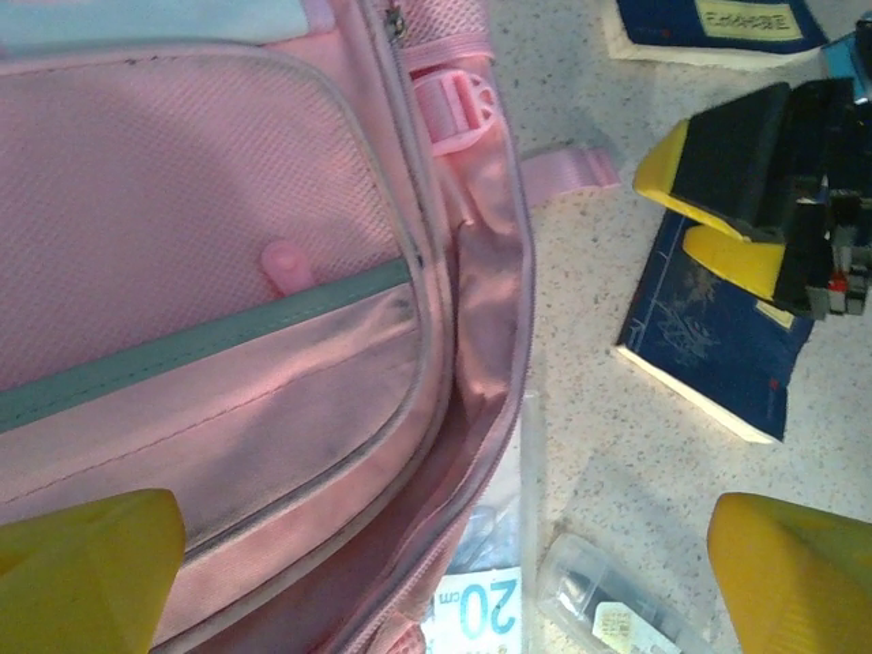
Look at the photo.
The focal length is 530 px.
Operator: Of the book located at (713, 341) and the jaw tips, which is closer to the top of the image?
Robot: the book located at (713, 341)
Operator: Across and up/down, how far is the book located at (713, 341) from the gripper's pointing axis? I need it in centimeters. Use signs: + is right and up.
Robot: [+17.1, -8.8]
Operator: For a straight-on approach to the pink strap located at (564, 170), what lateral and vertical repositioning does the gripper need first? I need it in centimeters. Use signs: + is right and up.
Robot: [+6.8, +1.4]
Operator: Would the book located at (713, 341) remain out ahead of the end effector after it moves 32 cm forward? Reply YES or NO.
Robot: NO
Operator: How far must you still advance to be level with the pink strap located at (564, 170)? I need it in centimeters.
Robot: 24.6
